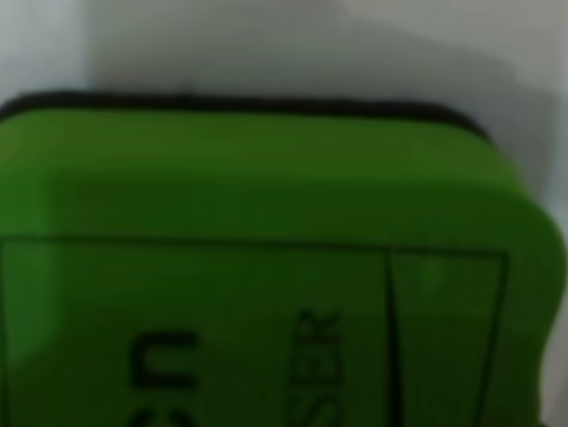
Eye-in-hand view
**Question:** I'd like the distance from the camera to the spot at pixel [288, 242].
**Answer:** about 0.082m

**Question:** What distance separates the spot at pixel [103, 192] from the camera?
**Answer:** about 0.079m

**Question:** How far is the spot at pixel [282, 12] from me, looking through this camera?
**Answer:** about 0.094m

